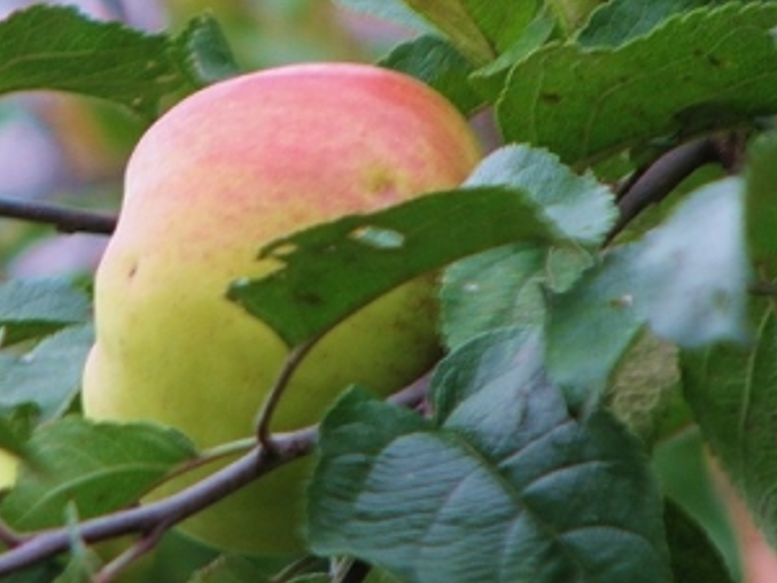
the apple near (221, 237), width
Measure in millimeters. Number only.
78

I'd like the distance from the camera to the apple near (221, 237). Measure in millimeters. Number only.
448

